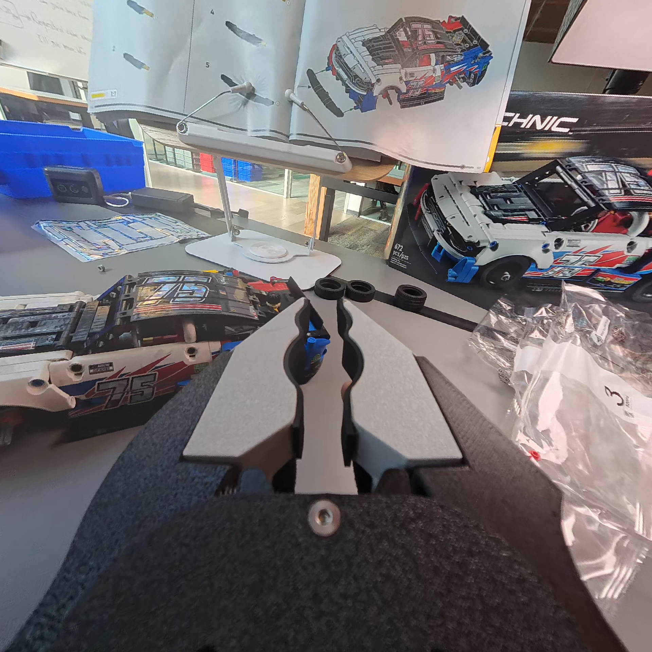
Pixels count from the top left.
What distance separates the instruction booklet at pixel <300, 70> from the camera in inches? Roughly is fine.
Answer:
12 inches
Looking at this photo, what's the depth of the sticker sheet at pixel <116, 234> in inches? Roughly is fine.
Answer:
17 inches
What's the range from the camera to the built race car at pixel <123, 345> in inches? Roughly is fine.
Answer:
7 inches
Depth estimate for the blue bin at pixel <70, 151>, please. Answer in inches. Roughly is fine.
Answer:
21 inches
